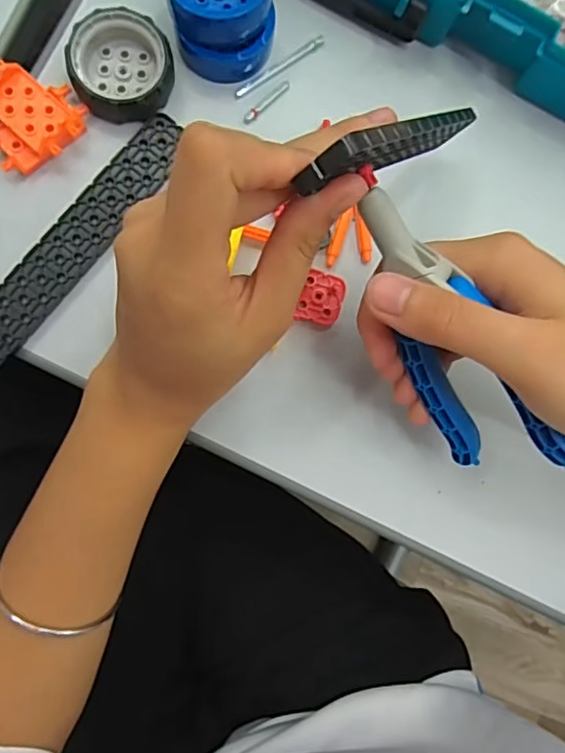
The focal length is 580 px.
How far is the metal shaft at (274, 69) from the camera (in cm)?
29.8
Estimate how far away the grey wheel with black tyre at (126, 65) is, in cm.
28.2
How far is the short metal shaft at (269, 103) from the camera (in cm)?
29.7
